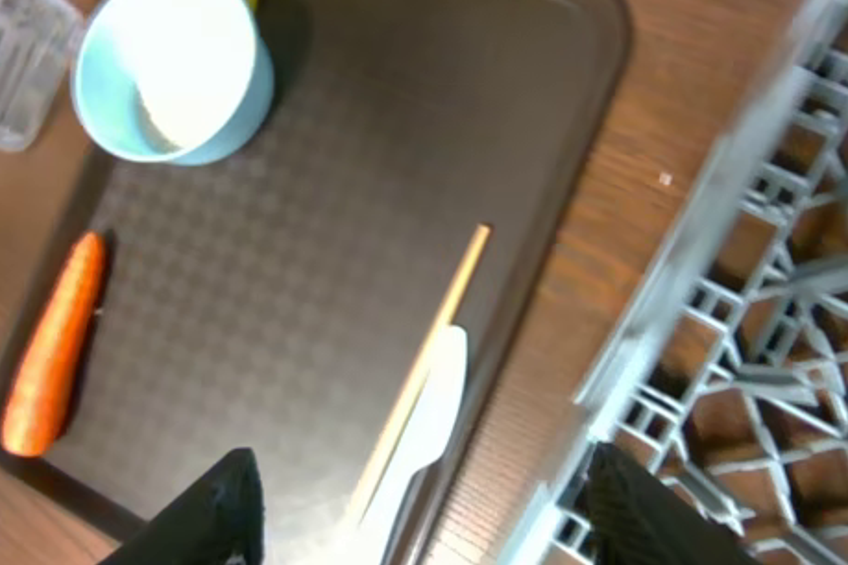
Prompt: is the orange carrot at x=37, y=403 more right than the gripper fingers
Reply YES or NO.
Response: NO

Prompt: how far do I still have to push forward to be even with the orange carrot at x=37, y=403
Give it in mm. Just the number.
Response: 222

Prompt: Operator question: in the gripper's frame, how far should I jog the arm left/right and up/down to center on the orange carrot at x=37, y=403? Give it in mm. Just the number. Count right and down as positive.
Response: (-240, 147)

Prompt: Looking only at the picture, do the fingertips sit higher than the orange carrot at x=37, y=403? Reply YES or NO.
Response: NO

